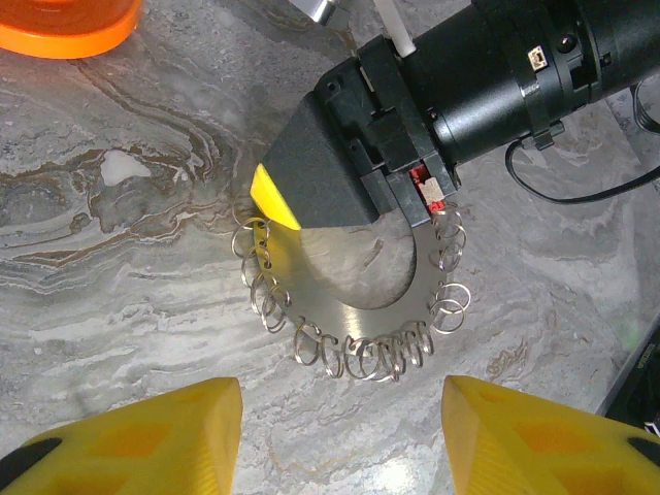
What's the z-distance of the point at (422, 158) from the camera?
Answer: About 13.9 cm.
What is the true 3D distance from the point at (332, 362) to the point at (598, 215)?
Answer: About 35.5 cm.
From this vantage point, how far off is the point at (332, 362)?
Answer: About 22.0 cm.
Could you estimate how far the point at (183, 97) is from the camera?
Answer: About 22.4 cm.
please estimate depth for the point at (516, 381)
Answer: About 28.5 cm.
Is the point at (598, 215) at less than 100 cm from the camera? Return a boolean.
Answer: True
